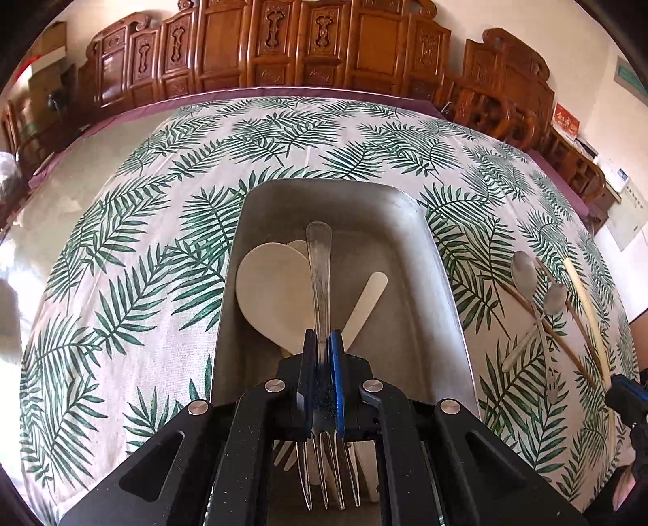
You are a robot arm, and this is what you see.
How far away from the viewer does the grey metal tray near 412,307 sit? 173 mm.
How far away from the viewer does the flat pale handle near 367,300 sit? 171 mm.
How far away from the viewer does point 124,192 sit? 233 mm.
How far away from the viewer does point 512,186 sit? 331 mm.
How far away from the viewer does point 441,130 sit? 419 mm.
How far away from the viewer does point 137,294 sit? 163 mm.
